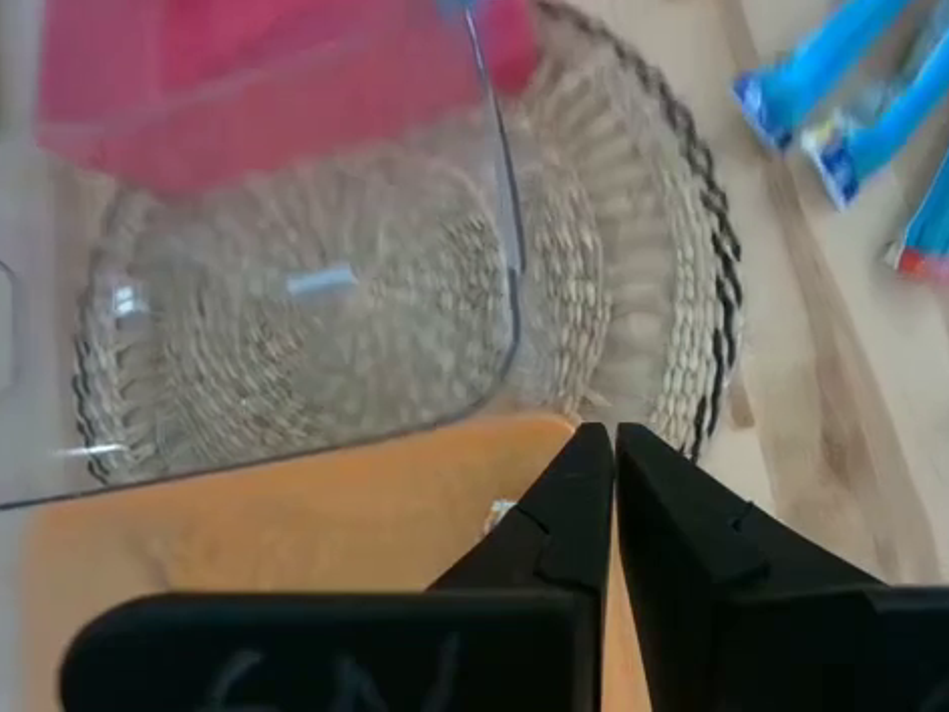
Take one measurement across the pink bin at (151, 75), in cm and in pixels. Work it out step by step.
True span ≈ 22.1 cm
Edges: (41, 91), (479, 91)
Span in pixels = 479 - 41 = 438 px
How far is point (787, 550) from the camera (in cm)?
6.6
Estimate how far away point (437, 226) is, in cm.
33.8
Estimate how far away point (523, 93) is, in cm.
34.1
